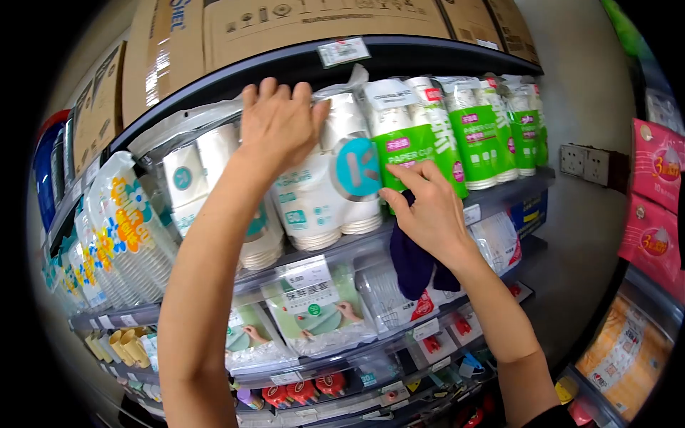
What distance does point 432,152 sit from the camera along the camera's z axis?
29.3 centimetres

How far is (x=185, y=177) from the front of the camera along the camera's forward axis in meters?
0.205

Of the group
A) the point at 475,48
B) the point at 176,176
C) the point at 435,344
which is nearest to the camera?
the point at 176,176

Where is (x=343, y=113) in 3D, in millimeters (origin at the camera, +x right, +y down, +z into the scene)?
(-22, -135, 253)

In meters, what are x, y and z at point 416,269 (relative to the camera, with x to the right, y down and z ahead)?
(0.073, 0.066, 0.283)

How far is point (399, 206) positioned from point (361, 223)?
75mm

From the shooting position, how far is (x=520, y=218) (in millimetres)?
507

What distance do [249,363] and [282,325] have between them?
0.449ft

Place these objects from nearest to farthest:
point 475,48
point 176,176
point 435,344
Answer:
point 176,176 → point 475,48 → point 435,344

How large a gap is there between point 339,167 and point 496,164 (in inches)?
11.43

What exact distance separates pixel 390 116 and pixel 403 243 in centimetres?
17.2

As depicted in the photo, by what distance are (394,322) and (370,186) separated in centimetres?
28.2

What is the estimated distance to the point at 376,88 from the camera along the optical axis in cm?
26.7

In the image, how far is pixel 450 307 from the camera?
0.424 meters

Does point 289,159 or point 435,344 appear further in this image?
point 435,344

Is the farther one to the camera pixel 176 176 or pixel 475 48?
pixel 475 48

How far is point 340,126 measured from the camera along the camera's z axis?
0.257 metres

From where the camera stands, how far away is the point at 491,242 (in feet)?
1.491

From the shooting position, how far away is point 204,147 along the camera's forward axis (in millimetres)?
206

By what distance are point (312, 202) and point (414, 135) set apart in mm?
163

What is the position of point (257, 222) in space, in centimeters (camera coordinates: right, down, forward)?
(-13.2, 0.3, 25.7)

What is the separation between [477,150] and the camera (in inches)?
13.02

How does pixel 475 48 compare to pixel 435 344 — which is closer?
pixel 475 48
